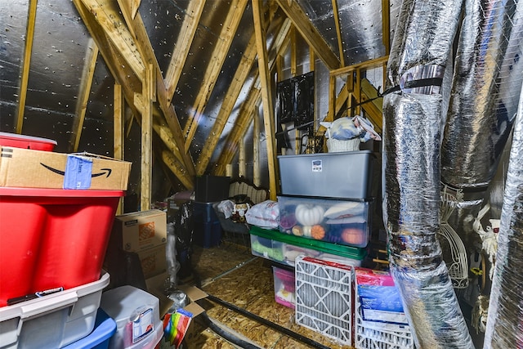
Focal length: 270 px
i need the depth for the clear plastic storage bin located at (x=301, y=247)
208.4 cm
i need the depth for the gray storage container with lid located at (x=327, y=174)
197.4 cm
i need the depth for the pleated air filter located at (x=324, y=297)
182.7 cm
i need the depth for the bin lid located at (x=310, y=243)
202.2 cm
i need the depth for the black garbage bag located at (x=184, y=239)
273.7 cm
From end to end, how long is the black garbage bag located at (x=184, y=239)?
75.9 cm
